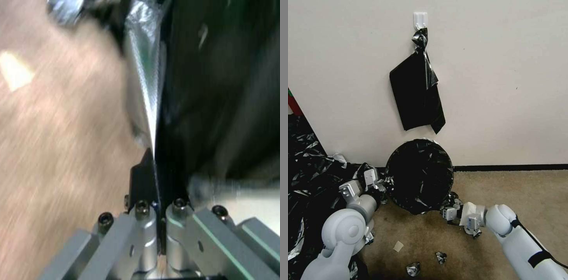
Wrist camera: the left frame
> Range to the spot at (34, 255)? (Unit: cm)
22.4 centimeters
> Range to the spot at (1, 154)? (Unit: cm)
24.2 centimeters
> Range to the spot at (108, 159)? (Unit: cm)
34.7 centimeters
> Range to the spot at (76, 60)? (Unit: cm)
38.4 centimeters
> Range to the spot at (75, 97)? (Unit: cm)
35.0 centimeters
> Range to the spot at (67, 112)? (Unit: cm)
32.7 centimeters
